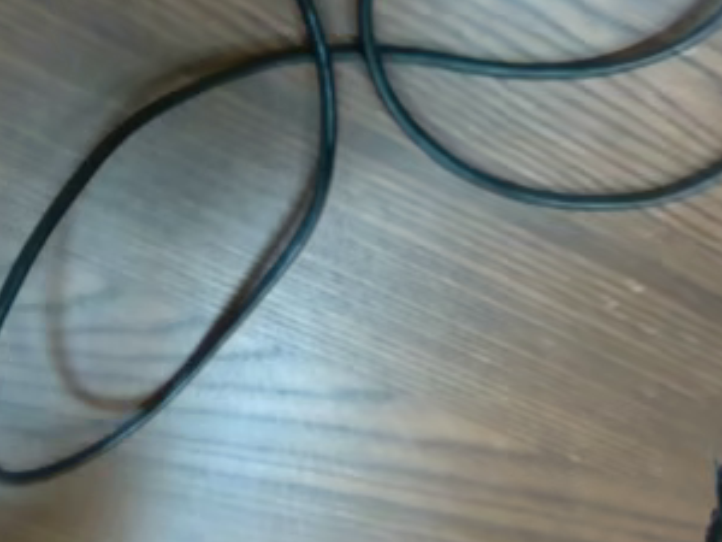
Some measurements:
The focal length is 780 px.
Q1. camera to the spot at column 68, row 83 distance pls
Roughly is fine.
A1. 25 cm.

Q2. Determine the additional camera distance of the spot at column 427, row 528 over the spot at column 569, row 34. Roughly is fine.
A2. 10 cm.

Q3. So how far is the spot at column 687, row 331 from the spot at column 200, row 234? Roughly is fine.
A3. 19 cm.

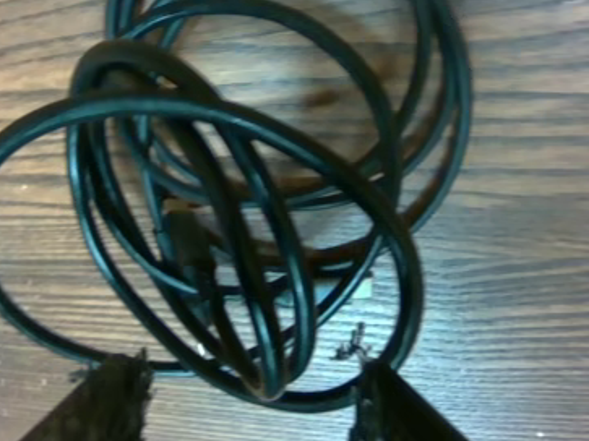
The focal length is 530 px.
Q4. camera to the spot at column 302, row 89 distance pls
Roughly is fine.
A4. 15 cm.

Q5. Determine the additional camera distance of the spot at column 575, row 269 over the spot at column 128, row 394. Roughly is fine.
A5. 8 cm.

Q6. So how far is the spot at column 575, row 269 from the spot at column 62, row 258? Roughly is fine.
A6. 17 cm.

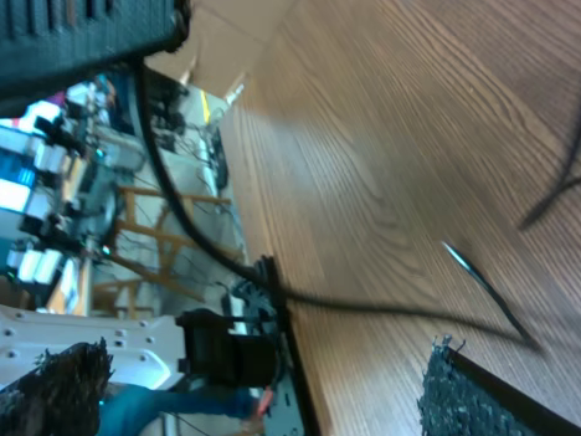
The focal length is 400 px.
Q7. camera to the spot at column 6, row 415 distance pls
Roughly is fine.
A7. 6 cm.

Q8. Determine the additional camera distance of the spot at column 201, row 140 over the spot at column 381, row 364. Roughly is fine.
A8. 273 cm.

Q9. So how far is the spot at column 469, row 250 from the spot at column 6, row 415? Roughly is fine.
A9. 37 cm.

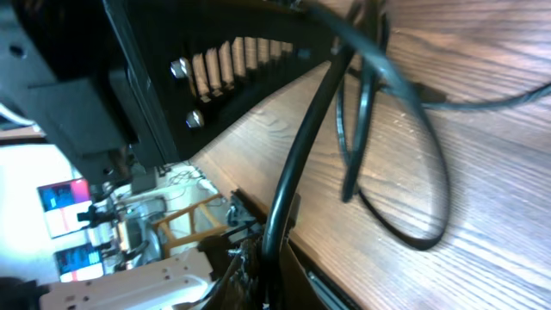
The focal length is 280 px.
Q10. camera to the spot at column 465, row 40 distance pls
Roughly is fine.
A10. 25 cm.

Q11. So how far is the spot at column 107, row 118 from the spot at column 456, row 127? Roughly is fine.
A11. 29 cm.

